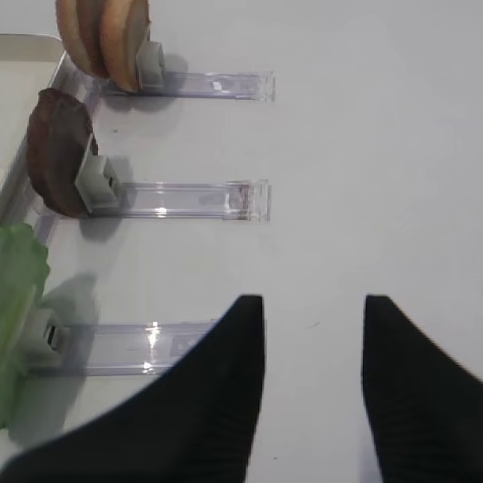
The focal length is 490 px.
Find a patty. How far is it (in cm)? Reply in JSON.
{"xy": [58, 150], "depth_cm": 29.3}
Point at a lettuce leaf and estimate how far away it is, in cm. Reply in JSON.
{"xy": [11, 303], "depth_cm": 24.3}
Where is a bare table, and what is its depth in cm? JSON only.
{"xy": [412, 150], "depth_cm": 42.7}
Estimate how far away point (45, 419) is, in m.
0.265
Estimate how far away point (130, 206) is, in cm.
35.7
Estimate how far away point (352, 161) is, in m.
0.411
